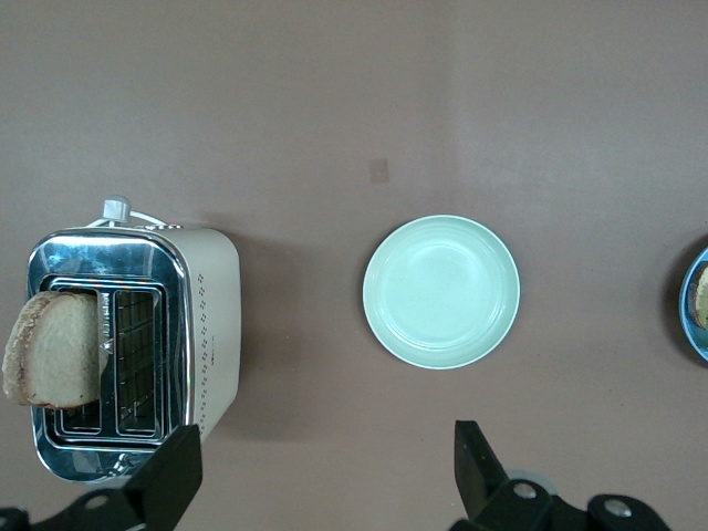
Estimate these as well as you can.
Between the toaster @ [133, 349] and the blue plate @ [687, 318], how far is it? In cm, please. around 66.1 cm
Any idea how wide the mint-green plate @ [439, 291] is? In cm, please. around 20.2 cm
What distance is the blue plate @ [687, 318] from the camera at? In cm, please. around 55.3 cm
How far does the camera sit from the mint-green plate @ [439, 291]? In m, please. around 0.558 m
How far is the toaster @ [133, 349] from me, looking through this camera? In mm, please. around 411 mm
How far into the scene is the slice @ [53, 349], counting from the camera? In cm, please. around 36.2 cm
